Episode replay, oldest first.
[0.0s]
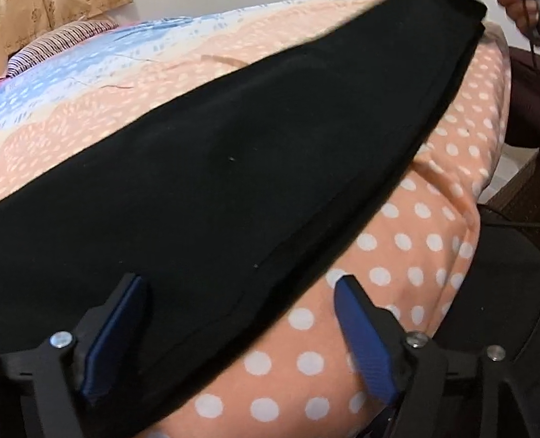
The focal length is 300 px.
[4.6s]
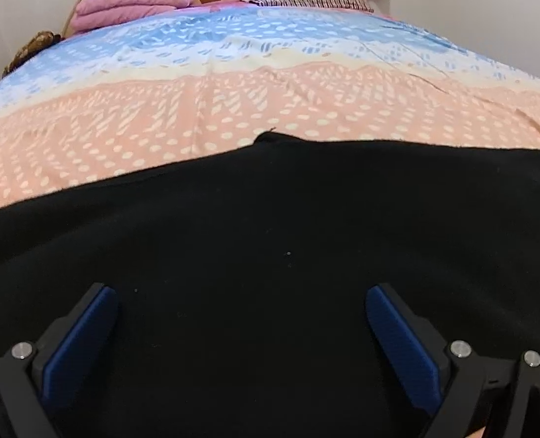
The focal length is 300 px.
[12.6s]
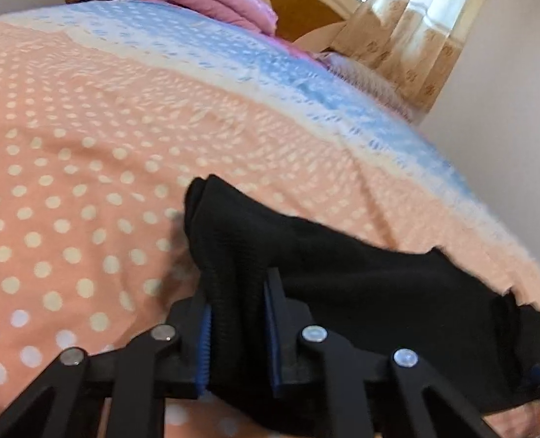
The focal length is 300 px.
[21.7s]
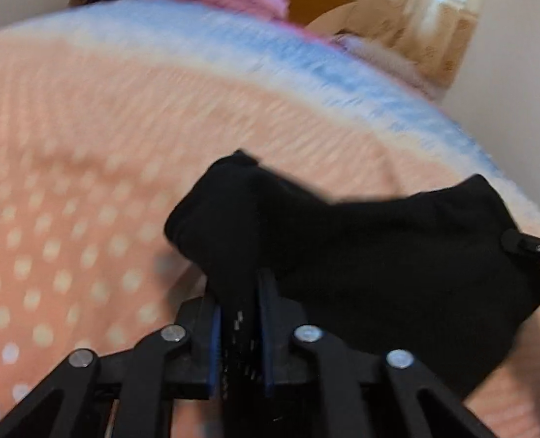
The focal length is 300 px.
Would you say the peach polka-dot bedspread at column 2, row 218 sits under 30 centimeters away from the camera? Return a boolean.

True

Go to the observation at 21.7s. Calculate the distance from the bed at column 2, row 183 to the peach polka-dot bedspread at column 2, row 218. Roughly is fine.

Approximately 3 centimeters.

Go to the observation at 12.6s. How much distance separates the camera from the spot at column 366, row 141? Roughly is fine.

58 centimeters or so.

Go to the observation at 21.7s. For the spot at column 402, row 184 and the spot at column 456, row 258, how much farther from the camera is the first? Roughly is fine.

Around 15 centimeters deeper.

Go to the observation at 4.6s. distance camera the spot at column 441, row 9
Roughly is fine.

About 149 centimeters from the camera.

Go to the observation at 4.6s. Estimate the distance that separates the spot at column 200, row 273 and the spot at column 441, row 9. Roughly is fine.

I'd say 239 centimeters.

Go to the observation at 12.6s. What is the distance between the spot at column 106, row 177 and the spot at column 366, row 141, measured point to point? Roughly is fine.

Approximately 52 centimeters.

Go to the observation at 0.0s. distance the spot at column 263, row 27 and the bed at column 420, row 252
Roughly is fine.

Close to 47 centimeters.

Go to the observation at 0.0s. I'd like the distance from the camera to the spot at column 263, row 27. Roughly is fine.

I'd say 45 centimeters.

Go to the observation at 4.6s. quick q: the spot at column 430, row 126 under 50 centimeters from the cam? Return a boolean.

True

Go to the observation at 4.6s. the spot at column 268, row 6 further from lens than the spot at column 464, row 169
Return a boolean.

True

